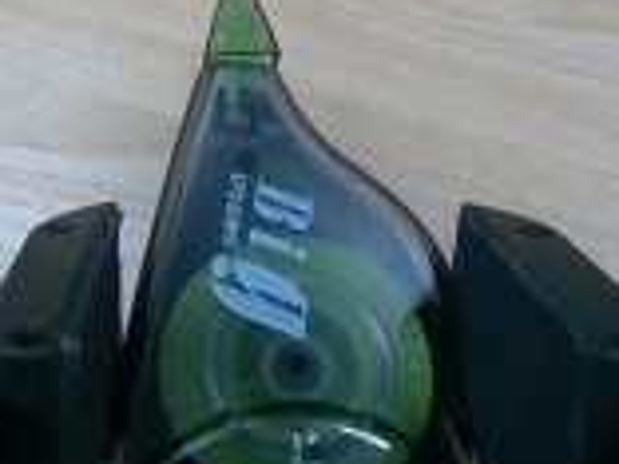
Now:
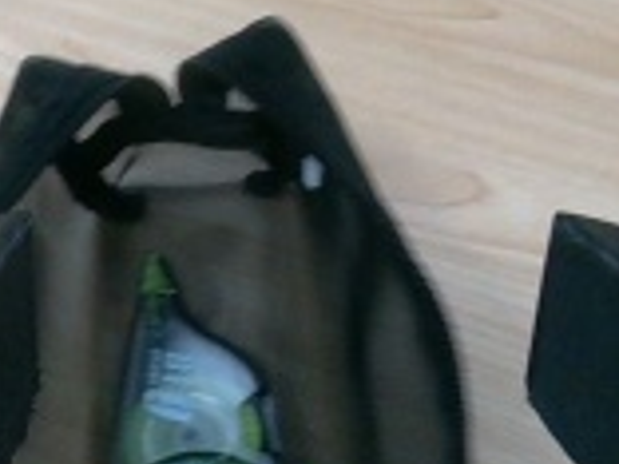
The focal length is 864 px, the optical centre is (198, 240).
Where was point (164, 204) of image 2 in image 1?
out of view
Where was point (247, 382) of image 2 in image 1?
moved
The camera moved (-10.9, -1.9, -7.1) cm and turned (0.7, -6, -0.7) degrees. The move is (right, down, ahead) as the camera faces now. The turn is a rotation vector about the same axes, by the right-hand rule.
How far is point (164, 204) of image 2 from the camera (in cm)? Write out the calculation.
In image 1: out of view, so can't triangulate
Depth: about 24.5 cm
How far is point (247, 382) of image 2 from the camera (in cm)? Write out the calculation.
In image 1: it moved, so can't triangulate
Depth: about 20.5 cm
